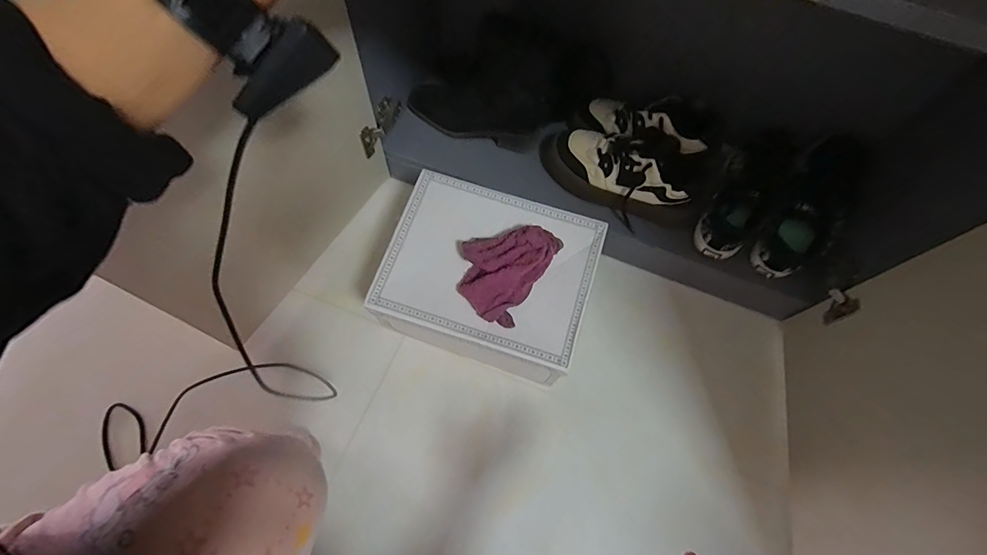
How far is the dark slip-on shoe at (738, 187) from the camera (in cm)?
70.0
